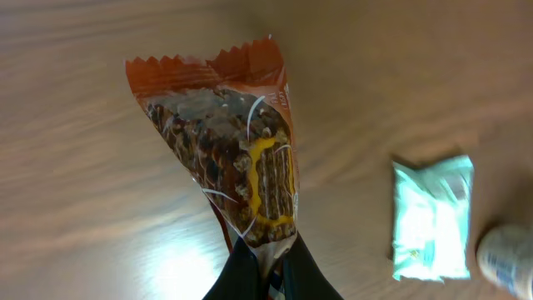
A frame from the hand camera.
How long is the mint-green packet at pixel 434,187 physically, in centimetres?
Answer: About 12.5 cm, I think.
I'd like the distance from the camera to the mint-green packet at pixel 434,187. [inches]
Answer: I'd estimate 10.8 in.
